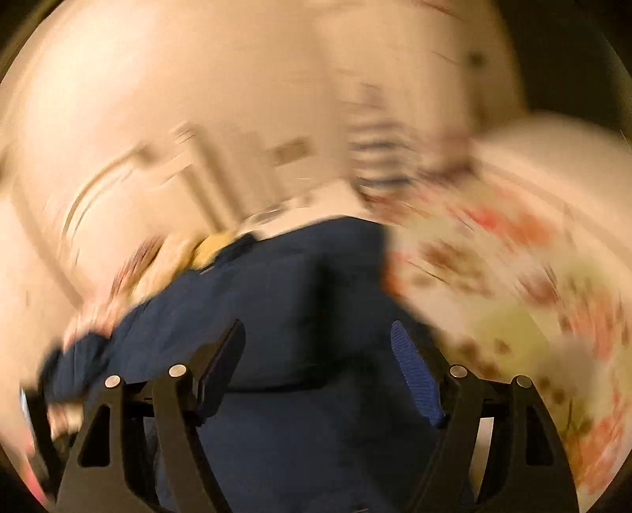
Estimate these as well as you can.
From where the picture was taken, the surface at (x=441, y=109) is about 277 millimetres away.
The camera is separated from the surface at (x=234, y=102) by 824 millimetres.
The range from the camera to the surface at (x=412, y=275) is 237 millimetres.
The vector from the surface at (x=344, y=435) to the surface at (x=441, y=109) has a length of 404 millimetres.
The surface at (x=391, y=161) is farther from the camera than the surface at (x=344, y=435) by 559 millimetres.
The surface at (x=184, y=384) has a depth from the camera of 65 millimetres.
